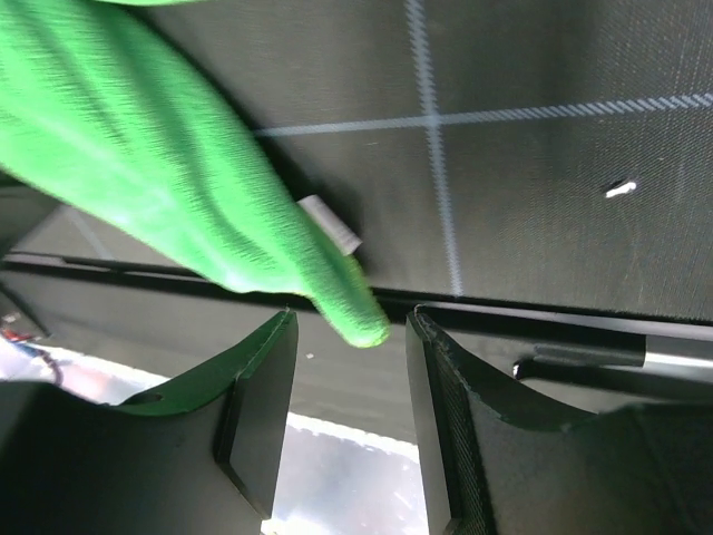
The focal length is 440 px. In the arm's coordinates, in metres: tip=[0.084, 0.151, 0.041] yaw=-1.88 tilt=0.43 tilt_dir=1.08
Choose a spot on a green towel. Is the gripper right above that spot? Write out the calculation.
Green towel: at (113, 125)
Where the gripper would land: (385, 260)
Offset right in the image: about -0.084 m
Offset up in the image: about 0.052 m
Image right, in the arm's axes = (cos(yaw), sin(yaw)) = (cos(-1.88), sin(-1.88)) = (-0.304, -0.953)
Image up, in the arm's axes = (-sin(yaw), cos(yaw)) = (0.953, -0.304)
Move = offset right * image right + offset up * image up = -0.084 * (-0.304, -0.953) + 0.052 * (0.953, -0.304) = (0.075, 0.064) m
Goal = tip + move = (0.084, 0.151) + (0.075, 0.064) = (0.159, 0.215) m
Distance to move = sqrt(0.075^2 + 0.064^2) = 0.099 m
Lined up (within 0.02 m)? 0.099 >= 0.02, so no
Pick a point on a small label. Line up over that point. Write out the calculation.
Small label: at (323, 216)
Where the gripper would land: (385, 260)
Offset right in the image: about -0.023 m
Offset up in the image: about 0.018 m
Image right, in the arm's axes = (cos(yaw), sin(yaw)) = (cos(-1.88), sin(-1.88)) = (-0.304, -0.953)
Image up, in the arm's axes = (-sin(yaw), cos(yaw)) = (0.953, -0.304)
Move = offset right * image right + offset up * image up = -0.023 * (-0.304, -0.953) + 0.018 * (0.953, -0.304) = (0.024, 0.016) m
Goal = tip + move = (0.084, 0.151) + (0.024, 0.016) = (0.108, 0.167) m
Distance to move = sqrt(0.024^2 + 0.016^2) = 0.029 m
Lined up to begin with (within 0.02 m)? 0.029 >= 0.02, so no
